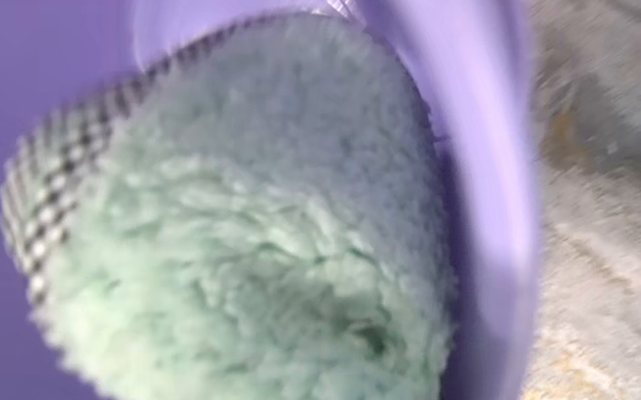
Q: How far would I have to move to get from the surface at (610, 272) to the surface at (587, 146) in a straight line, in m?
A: 0.062 m
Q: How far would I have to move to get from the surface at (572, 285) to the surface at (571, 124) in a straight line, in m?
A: 0.080 m
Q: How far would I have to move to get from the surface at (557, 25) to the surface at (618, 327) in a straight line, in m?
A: 0.154 m
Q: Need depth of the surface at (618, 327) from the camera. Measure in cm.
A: 21.2 cm
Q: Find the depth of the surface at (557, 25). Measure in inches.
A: 9.0 in
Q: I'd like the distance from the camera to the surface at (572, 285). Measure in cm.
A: 22.1 cm
